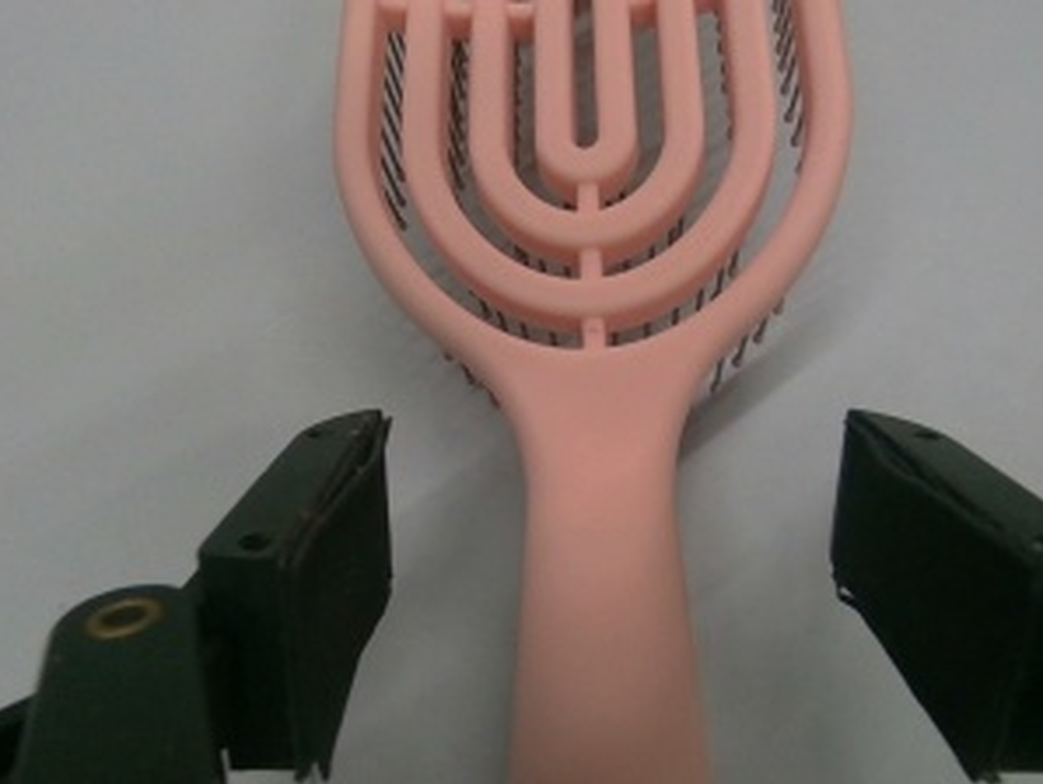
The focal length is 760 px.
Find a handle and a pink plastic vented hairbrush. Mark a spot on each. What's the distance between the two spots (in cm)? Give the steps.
Handle: at (610, 768), depth: about 8.7 cm
Pink plastic vented hairbrush: at (561, 183), depth: about 10.9 cm
Gap across the image: about 7.4 cm
Depth gap = 10.9 - 8.7 = 2.2 cm
Straight-line distance = sqrt(gap across the image^2 + depth gap^2) = sqrt(7.4^2 + 2.2^2) = 7.7 cm
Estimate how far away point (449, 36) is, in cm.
11.4
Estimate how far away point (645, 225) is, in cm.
10.7
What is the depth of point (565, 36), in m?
0.112
